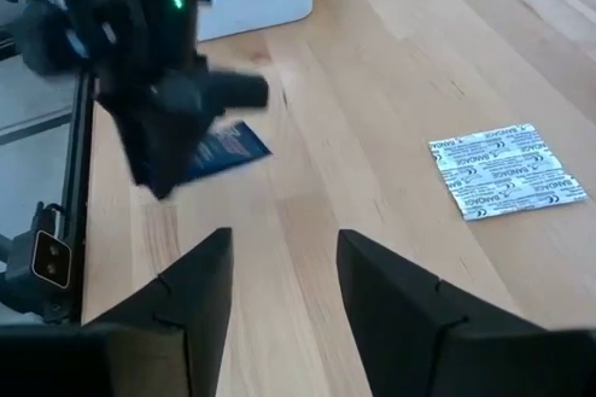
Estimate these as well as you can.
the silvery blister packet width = 91mm.
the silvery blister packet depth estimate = 323mm.
